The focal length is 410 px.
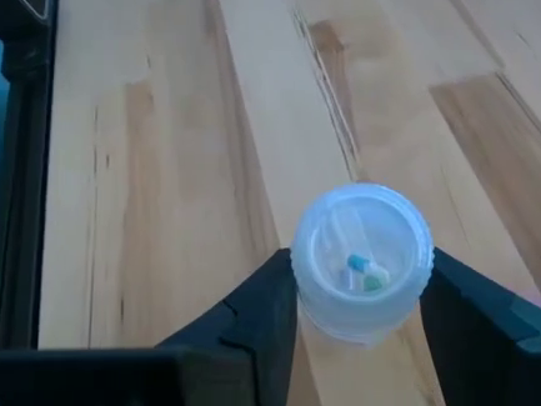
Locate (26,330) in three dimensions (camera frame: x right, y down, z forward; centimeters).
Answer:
(-9.1, 4.8, 16.5)

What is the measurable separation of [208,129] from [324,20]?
9.2 cm

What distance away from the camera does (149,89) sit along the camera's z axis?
0.215m

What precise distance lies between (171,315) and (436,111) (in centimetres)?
14.5

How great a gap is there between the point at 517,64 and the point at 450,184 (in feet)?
0.265

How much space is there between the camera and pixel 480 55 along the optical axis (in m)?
0.192

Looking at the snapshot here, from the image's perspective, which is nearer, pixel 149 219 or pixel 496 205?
pixel 496 205

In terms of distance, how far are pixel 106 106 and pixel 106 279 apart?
9.2 cm

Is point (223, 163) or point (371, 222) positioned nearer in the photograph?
point (371, 222)

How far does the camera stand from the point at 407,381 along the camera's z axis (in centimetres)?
13.4

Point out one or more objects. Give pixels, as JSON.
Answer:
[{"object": "upright clear bottle", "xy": [361, 260]}]

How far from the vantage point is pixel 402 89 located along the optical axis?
0.623 ft

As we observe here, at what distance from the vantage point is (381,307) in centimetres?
8.5

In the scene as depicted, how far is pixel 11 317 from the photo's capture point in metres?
0.168

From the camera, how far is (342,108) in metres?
0.190

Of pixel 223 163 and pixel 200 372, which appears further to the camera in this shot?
pixel 223 163

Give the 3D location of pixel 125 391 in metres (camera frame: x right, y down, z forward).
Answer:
(-0.013, 0.017, 0.038)

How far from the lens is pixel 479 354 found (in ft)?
0.214
